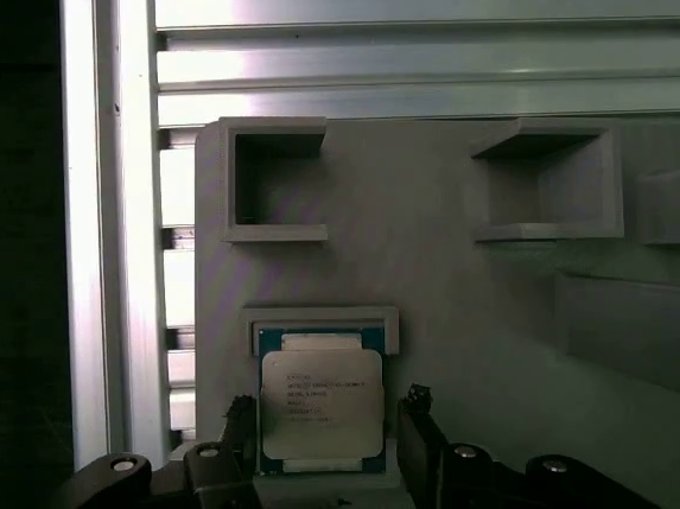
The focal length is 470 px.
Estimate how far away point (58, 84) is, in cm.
101.6
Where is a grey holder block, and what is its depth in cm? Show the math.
Pixel: (554, 170)
Edge pixels: (486, 181), (620, 176)
Apparent size = √((620 - 486)² + (181 - 176)²) = 134 px
True size ≈ 4.7 cm
Depth = focal length · true size / apparent size = 470 · 4.7 / 134 = 16.5 cm
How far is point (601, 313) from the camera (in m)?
0.162
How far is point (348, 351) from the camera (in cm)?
16.7
